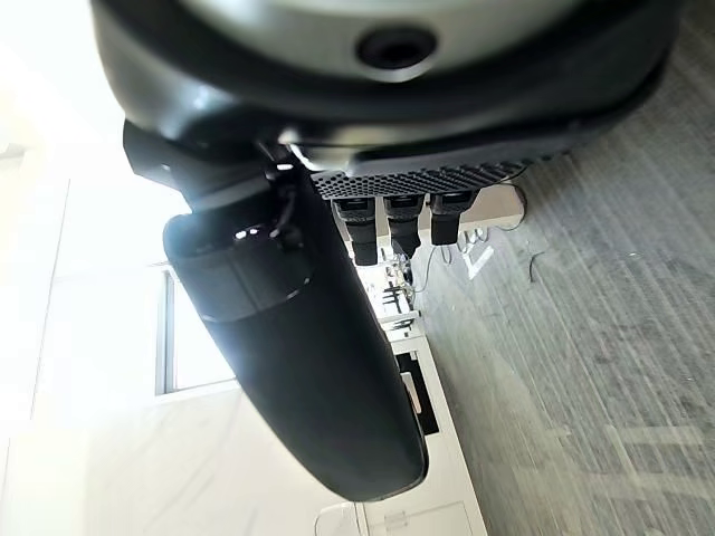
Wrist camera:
Length of the straight line joining pixel (x=611, y=391) and pixel (x=580, y=321)?
(a) 199 mm
(b) 290 mm
a
Please tell me whether pixel (x=365, y=305) or pixel (x=583, y=377) is farther from the camera.
(a) pixel (x=365, y=305)
(b) pixel (x=583, y=377)
b
Less than 80 mm from the camera: is that where pixel (x=217, y=193) is?
(a) Yes
(b) No
a
Along the viewing direction, how far away is pixel (x=572, y=456)?
(a) 2291 mm
(b) 1115 mm
(c) 542 mm
(d) 264 mm
b
Say which is more distant from the camera: pixel (x=594, y=174) or pixel (x=580, y=321).
(a) pixel (x=580, y=321)
(b) pixel (x=594, y=174)
a
Depth of pixel (x=611, y=391) from the viewer?
(a) 292 mm
(b) 1621 mm
(c) 915 mm
(d) 517 mm
c
I'm wondering how far pixel (x=572, y=456) is from pixel (x=583, y=377).
(a) 1165 mm
(b) 316 mm
(c) 2237 mm
(d) 607 mm
b
